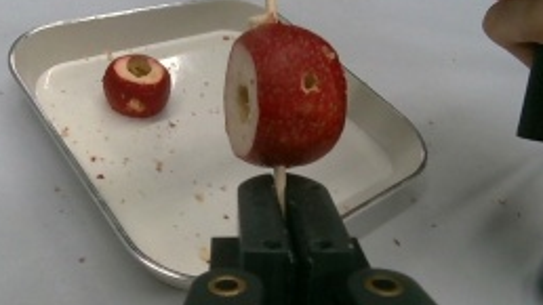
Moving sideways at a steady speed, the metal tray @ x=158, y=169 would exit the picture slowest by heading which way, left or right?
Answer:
right
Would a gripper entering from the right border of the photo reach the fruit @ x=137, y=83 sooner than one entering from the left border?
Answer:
no
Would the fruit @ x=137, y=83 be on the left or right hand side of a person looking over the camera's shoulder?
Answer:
left
